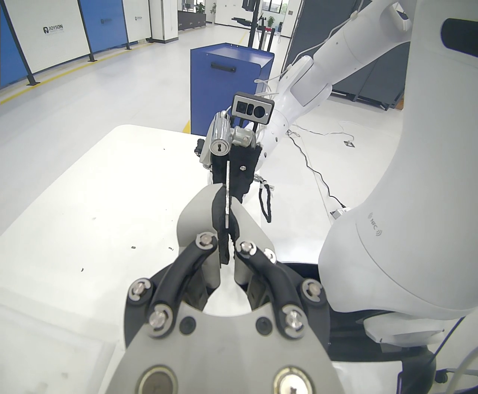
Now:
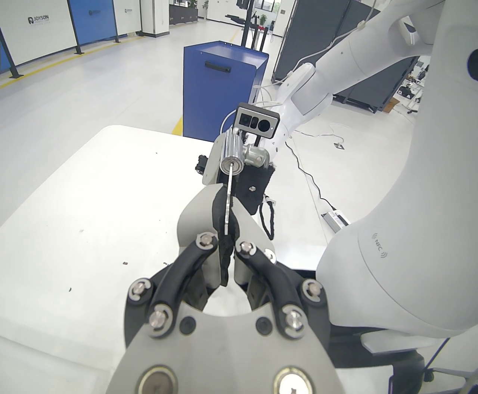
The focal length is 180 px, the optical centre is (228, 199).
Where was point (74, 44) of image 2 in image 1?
[88, 52]
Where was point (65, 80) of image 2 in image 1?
[79, 86]
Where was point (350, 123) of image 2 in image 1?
[360, 121]
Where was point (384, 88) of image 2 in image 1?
[394, 84]
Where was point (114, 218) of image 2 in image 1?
[124, 207]
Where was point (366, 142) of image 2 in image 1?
[377, 140]
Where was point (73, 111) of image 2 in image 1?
[87, 115]
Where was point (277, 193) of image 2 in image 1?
[284, 189]
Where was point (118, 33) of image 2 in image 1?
[129, 40]
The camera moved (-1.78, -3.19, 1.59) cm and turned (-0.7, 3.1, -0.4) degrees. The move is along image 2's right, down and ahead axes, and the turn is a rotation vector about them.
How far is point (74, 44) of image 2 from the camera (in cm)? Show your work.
Same point in image 1: (88, 52)
Lens distortion: too large to triangulate
Depth ≈ 286.8 cm
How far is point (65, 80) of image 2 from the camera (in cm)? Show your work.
Same point in image 1: (79, 86)
Lens distortion: too large to triangulate
Depth ≈ 220.7 cm
